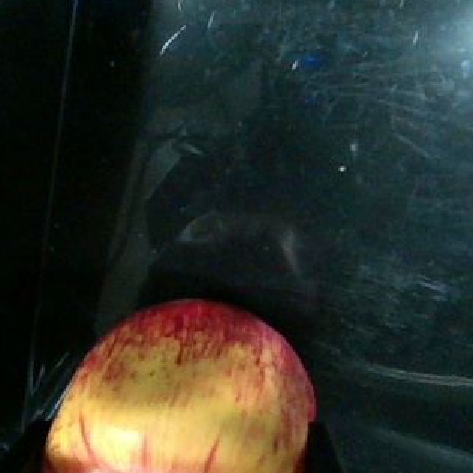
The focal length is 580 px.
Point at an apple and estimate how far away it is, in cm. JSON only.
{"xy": [177, 458], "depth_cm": 12.4}
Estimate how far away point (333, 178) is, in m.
0.17
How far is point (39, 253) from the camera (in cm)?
18.4
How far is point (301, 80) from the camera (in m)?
0.16
